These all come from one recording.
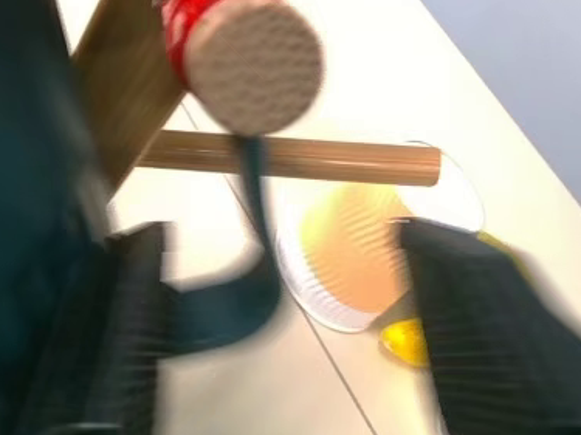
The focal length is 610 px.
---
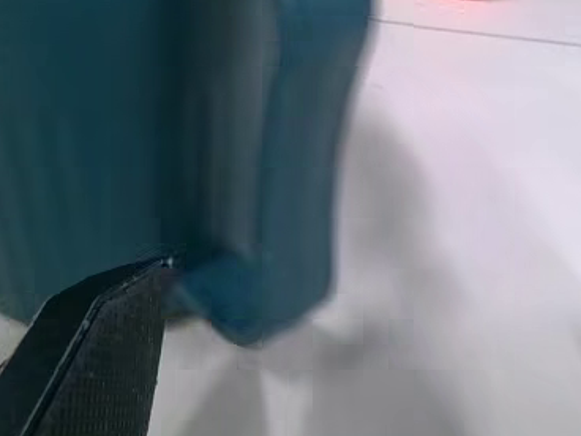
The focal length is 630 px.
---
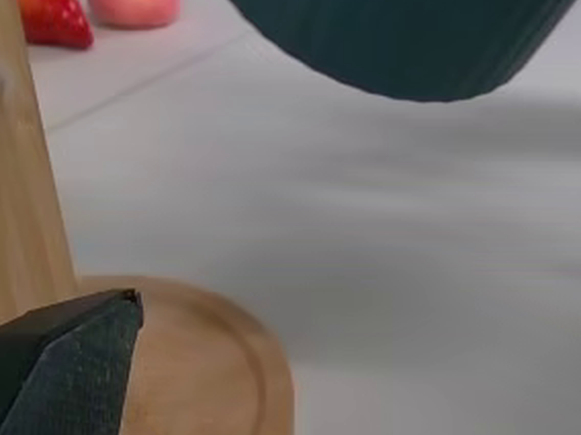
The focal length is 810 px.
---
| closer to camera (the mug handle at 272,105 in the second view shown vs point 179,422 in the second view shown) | the mug handle at 272,105 in the second view shown |
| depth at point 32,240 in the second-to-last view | 11.4 cm |
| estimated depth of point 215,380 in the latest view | 23.4 cm |
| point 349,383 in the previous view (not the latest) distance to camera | 12.7 cm |
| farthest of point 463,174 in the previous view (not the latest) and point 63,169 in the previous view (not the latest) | point 463,174 in the previous view (not the latest) |
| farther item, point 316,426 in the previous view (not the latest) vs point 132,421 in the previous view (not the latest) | point 316,426 in the previous view (not the latest) |
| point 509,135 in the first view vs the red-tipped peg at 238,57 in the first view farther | point 509,135 in the first view |
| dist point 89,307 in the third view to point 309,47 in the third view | 8.1 cm |
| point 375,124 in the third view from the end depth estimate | 46.1 cm |
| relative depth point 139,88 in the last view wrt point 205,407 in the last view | 24.0 cm |
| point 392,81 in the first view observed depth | 51.8 cm |
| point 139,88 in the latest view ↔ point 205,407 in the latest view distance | 27.8 cm |
